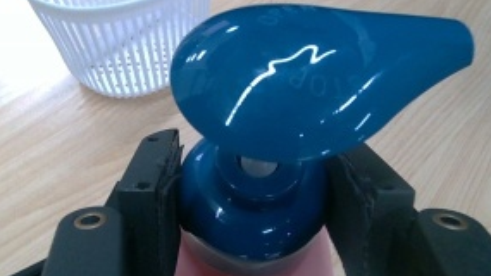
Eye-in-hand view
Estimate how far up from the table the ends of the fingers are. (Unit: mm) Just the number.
155
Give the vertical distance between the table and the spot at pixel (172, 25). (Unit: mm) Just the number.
67
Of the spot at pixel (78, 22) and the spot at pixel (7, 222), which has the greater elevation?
spot at pixel (78, 22)
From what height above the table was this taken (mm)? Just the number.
252
